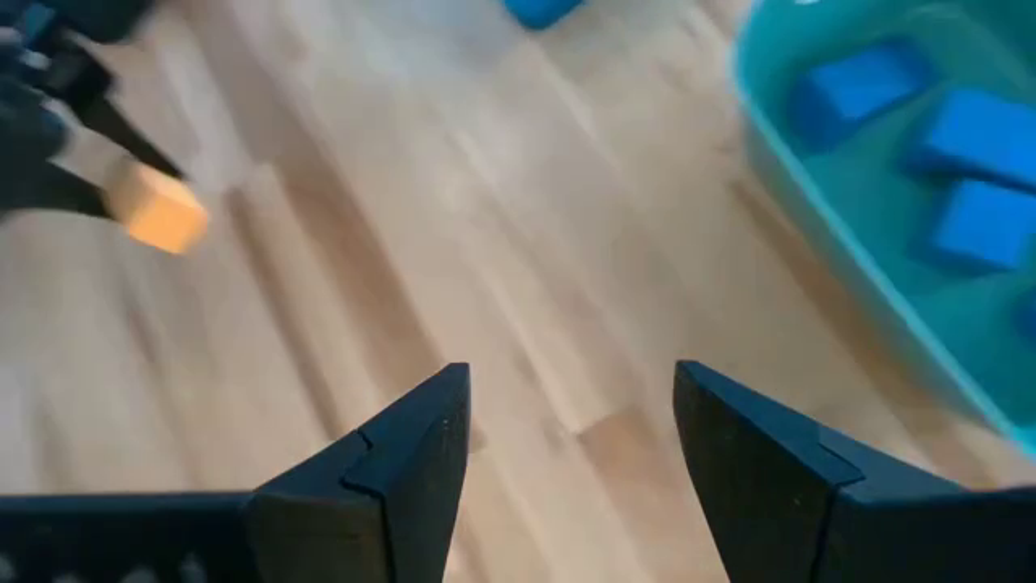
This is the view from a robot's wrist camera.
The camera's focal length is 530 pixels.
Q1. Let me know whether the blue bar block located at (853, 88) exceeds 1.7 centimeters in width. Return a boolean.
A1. True

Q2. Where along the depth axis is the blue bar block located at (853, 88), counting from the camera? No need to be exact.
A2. 24 centimeters

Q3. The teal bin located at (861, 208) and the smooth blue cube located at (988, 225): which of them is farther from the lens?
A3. The teal bin

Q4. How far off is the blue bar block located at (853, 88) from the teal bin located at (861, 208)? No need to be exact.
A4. 6 centimeters

